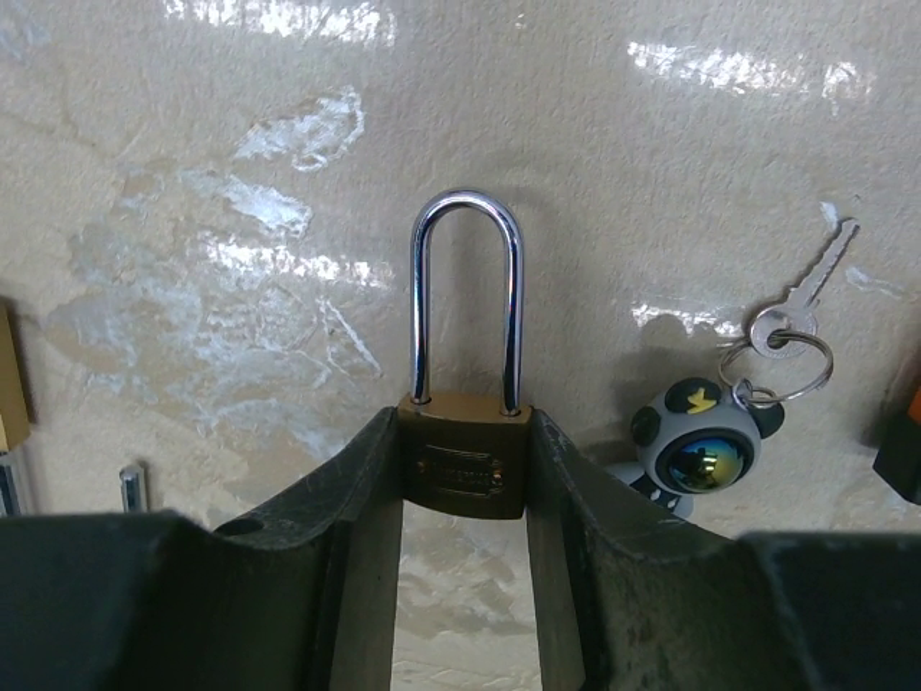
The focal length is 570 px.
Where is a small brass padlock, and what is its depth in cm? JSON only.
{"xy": [462, 439], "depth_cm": 13.1}
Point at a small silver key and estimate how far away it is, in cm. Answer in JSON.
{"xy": [795, 315], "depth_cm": 13.0}
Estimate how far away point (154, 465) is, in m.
0.17
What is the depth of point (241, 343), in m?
0.15
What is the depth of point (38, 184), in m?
0.14
